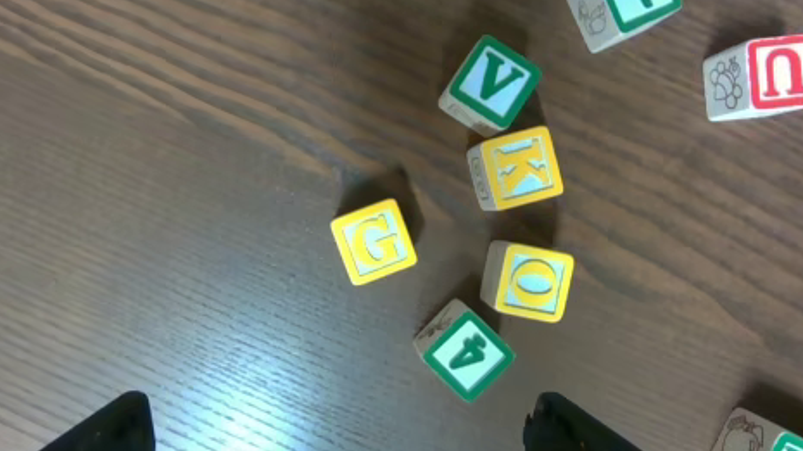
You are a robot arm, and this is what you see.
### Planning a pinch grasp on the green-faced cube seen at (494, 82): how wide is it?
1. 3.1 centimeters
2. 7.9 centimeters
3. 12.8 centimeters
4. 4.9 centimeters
1

